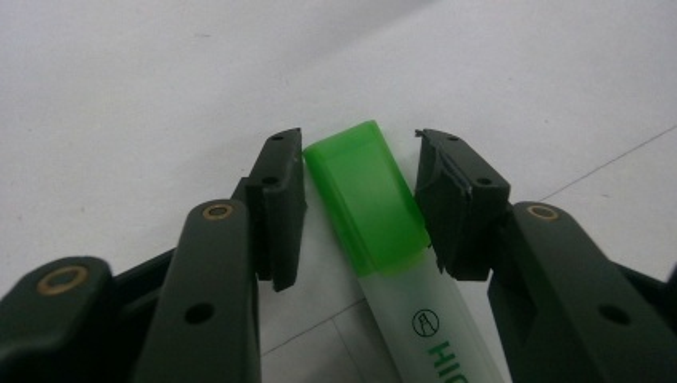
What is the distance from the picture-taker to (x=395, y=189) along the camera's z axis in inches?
3.77

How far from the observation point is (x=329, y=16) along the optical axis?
0.119 metres

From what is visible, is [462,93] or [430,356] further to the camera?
[462,93]

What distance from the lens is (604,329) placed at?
0.045 m

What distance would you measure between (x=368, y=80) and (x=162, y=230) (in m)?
0.081

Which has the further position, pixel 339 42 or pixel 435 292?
pixel 339 42

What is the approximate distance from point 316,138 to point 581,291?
0.267 ft

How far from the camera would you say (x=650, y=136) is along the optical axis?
0.378 feet

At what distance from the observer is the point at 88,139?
10.9 centimetres

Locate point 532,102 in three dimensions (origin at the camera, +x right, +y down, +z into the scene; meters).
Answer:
(0.065, -0.030, 0.116)

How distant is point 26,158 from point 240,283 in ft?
0.335

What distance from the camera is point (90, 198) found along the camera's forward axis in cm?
10.6

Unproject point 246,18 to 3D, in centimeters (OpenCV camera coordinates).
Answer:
(-3.1, -5.9, 11.7)

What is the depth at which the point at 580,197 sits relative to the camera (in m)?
0.111

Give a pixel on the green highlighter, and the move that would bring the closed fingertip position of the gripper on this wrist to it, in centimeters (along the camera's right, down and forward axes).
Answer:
(374,216), offset (0.5, 1.1, -1.3)

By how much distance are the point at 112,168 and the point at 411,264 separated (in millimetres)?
95

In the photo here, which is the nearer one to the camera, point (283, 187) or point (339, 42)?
point (283, 187)

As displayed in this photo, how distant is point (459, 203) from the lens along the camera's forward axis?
72 mm
